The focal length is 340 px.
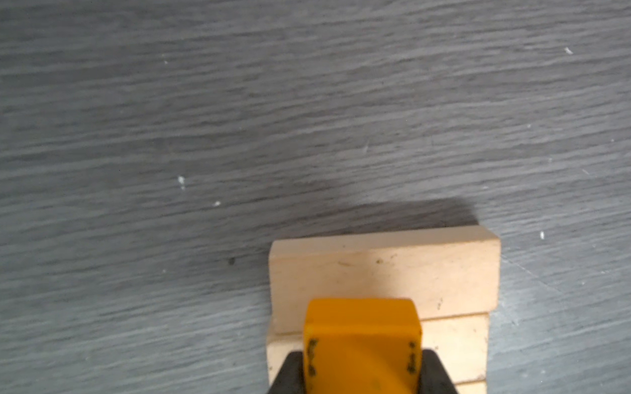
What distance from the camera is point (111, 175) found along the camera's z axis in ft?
0.374

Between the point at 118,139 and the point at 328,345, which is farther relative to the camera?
the point at 118,139

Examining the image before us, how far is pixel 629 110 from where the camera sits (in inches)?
4.35

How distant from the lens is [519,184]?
0.116 meters

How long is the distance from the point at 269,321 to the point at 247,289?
0.014 metres

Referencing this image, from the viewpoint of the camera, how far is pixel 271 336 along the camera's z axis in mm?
111

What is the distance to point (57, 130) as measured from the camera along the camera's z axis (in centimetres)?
11.1

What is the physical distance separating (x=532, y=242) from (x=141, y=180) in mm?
139

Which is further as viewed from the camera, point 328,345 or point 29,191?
point 29,191

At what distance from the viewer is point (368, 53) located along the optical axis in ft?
0.350

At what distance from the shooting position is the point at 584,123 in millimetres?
111

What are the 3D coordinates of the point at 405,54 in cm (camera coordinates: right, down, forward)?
(3.0, -4.4, 10.7)

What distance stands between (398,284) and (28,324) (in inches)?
4.74

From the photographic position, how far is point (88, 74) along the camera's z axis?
0.108m

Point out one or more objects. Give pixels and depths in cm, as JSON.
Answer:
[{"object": "orange block", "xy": [360, 393], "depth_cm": 7.9}]

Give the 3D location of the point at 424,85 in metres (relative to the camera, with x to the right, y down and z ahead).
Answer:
(0.037, -0.035, 0.109)

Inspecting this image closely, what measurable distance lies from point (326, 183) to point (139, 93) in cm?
6.3

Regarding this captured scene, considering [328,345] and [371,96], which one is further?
[371,96]
